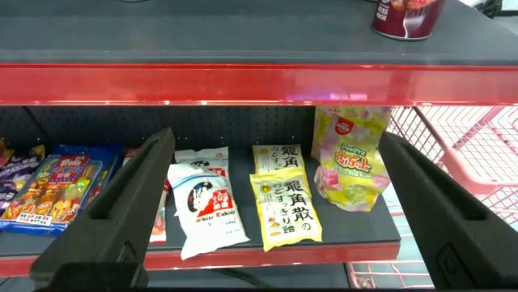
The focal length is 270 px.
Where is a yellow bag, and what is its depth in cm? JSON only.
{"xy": [288, 219], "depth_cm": 54.1}
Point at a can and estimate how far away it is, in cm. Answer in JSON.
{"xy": [405, 17], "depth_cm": 27.2}
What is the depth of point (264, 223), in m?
0.540
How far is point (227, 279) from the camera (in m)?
0.785
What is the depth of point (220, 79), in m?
0.250
